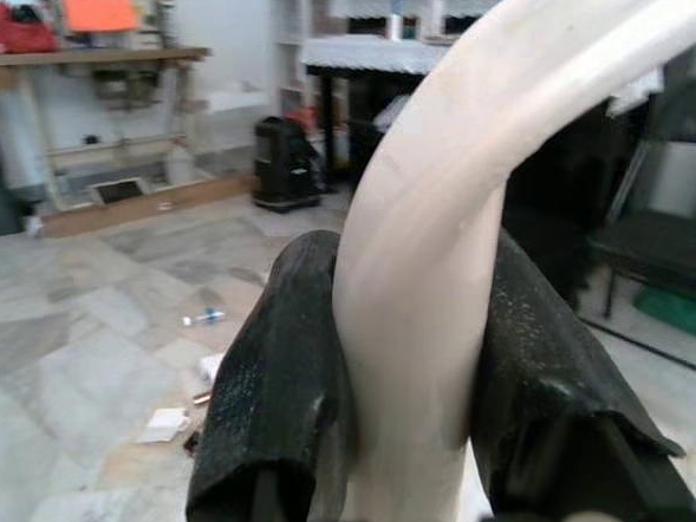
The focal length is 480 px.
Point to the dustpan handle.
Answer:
(442, 288)

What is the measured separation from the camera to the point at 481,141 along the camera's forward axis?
0.094 meters

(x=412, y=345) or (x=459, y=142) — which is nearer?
(x=412, y=345)

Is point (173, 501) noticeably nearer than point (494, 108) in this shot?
No

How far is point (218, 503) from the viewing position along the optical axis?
91 mm

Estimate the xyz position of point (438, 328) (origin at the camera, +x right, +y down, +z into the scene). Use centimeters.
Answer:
(1.2, 0.9, 6.5)

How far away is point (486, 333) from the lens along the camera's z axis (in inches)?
2.71

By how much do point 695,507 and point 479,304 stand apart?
0.060 metres

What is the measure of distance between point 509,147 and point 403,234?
0.031 m

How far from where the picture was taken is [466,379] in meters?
0.068

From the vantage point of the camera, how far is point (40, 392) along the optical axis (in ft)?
3.818

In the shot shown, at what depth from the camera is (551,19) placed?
87 millimetres

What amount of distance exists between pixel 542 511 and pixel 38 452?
120.3cm

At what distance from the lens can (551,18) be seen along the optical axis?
0.087 meters

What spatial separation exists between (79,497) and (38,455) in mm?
164

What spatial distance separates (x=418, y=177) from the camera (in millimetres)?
95

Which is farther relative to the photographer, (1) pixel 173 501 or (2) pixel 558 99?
(1) pixel 173 501

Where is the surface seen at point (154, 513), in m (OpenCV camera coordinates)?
(-0.365, 0.475, 0.899)
